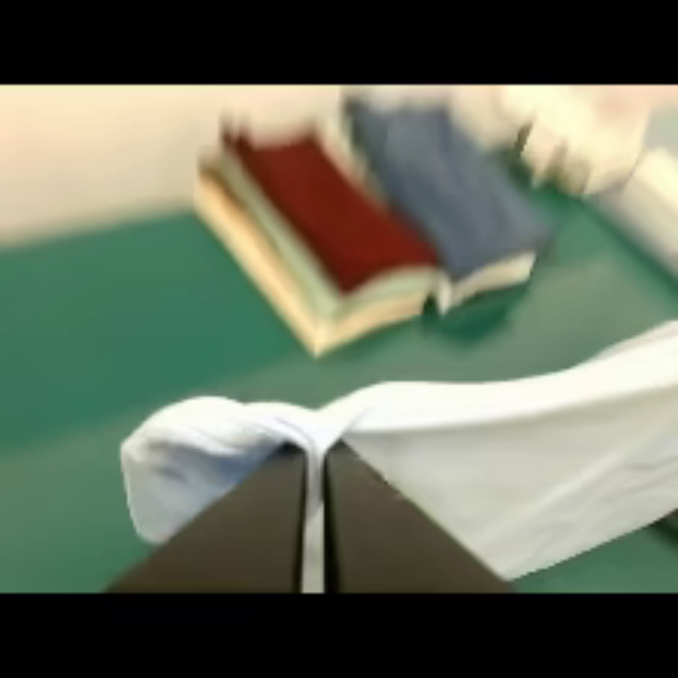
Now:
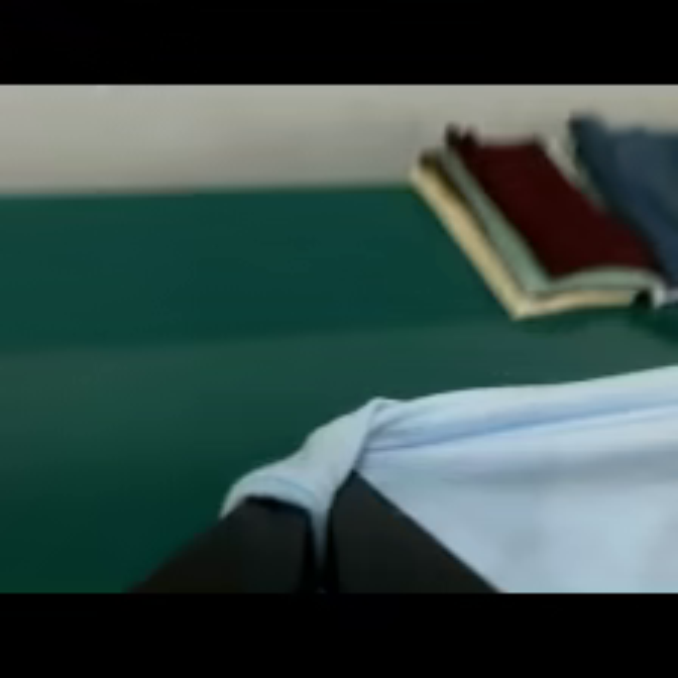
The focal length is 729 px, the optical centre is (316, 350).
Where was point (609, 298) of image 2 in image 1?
[399, 309]
